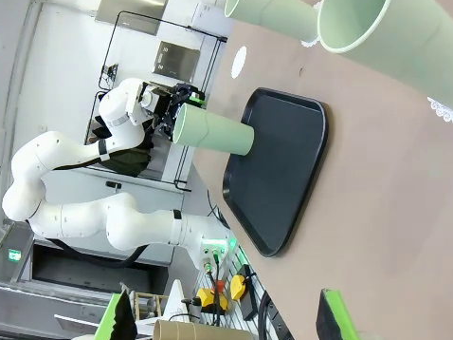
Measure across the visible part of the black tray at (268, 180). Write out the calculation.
Physical size ≈ 26.5 cm
Edge pixels: (250, 237), (295, 96)
Size in pixels = √((295 - 250)² + (237 - 96)²) = 148 px
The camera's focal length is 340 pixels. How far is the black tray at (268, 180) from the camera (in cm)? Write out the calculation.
Distance from the camera = focal length · physical size / size in pixels = 340 · 26.5 / 148 = 60.9 cm
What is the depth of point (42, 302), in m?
3.379
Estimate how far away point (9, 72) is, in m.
3.220
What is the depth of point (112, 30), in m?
3.698
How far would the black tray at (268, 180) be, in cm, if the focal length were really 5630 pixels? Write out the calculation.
Distance from the camera = focal length · physical size / size in pixels = 5630 · 26.5 / 148 = 1008.1 cm
